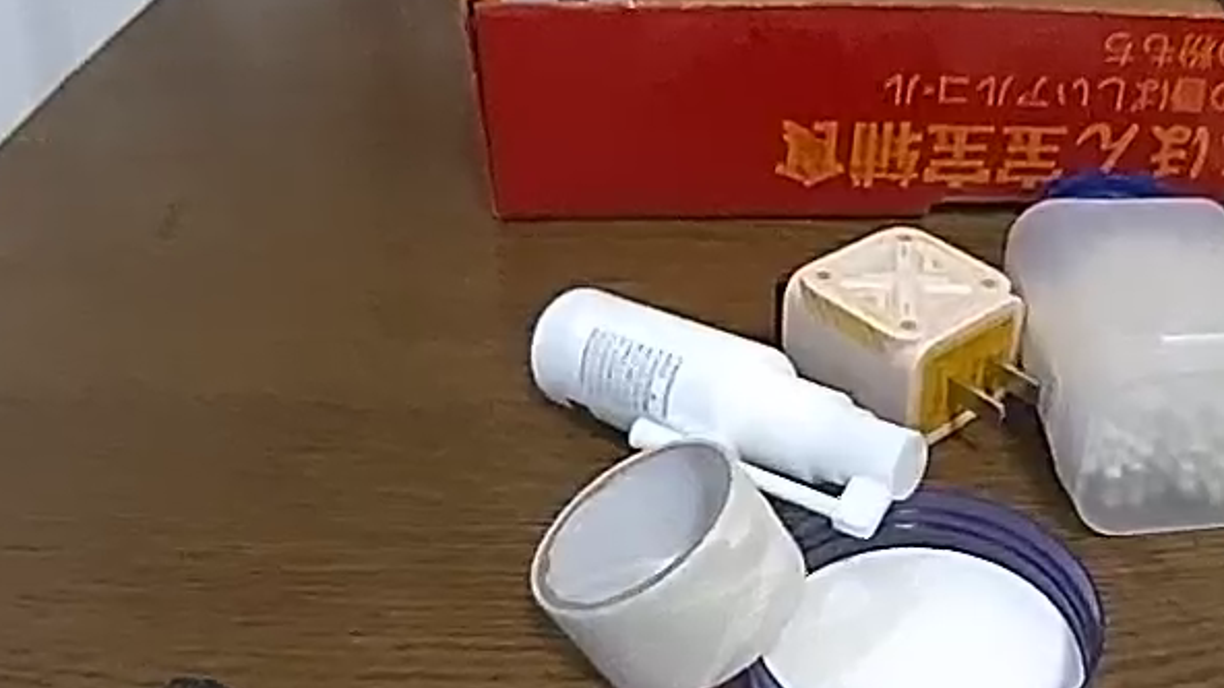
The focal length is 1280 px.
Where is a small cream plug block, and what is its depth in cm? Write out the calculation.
Location: (902, 310)
Opposite edges: (796, 271), (1009, 377)
Size in the image = sqrt((1009 - 796)^2 + (377 - 271)^2) = 238 px
Physical size: about 5.4 cm
Distance from the camera = focal length * physical size / size in the image = 1280 * 5.4 / 238 = 29.0 cm
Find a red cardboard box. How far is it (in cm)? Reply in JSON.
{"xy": [981, 124], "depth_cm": 36.1}
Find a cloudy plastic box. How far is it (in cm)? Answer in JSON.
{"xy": [1181, 372], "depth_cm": 24.9}
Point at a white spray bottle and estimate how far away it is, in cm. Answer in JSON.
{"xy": [701, 397], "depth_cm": 27.0}
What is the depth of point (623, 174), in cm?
36.7
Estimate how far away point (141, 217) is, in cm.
37.6
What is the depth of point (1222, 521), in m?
0.266
